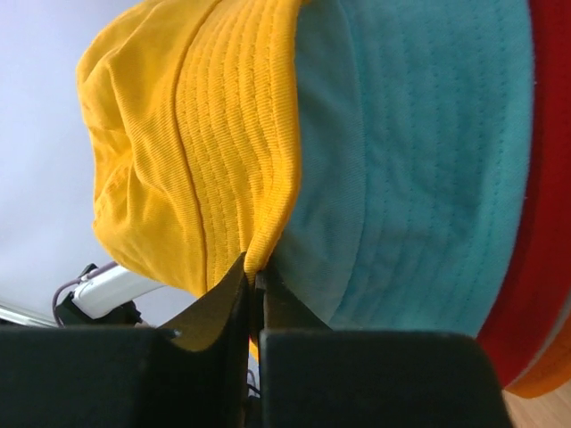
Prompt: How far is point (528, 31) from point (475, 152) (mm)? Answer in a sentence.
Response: It comes to 43mm.

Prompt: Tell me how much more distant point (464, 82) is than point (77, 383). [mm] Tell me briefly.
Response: 107mm more distance.

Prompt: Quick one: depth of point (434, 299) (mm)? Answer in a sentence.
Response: I'd say 155mm.

